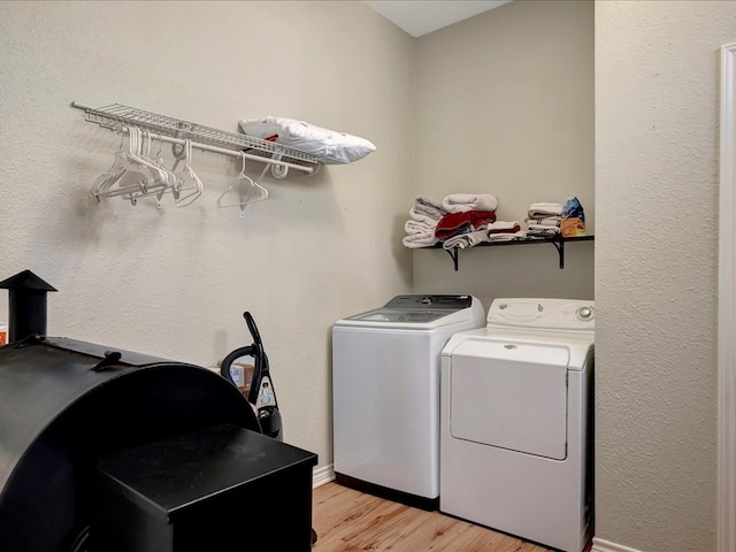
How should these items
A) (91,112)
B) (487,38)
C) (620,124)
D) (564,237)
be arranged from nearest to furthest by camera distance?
(91,112), (620,124), (564,237), (487,38)

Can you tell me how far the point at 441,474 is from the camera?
2529 mm

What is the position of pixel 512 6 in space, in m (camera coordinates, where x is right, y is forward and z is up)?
(0.91, 3.15, 1.70)

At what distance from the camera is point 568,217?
2.66 meters

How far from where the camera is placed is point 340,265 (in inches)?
118

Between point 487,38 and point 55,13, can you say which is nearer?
point 55,13

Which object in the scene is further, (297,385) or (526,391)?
(297,385)

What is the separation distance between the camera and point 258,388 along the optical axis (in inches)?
87.7

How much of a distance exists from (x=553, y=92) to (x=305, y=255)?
1770 mm

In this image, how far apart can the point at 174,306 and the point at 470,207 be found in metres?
1.77

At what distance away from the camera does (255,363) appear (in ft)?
7.35

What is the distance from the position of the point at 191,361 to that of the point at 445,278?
1790 mm

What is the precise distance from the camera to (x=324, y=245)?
9.52 ft

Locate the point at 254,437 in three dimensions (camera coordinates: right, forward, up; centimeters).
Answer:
(-26, 116, -38)

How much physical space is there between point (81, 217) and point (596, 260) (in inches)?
82.9

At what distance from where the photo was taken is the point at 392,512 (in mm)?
2553

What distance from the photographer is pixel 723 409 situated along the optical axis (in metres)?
1.85

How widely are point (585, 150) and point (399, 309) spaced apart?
1.41 metres

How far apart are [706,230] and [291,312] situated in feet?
6.32

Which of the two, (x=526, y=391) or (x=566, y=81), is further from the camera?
(x=566, y=81)

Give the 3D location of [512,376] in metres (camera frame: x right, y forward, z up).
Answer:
(0.66, 2.28, -0.46)

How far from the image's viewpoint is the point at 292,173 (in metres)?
2.73

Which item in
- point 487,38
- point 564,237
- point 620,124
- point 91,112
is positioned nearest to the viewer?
point 91,112
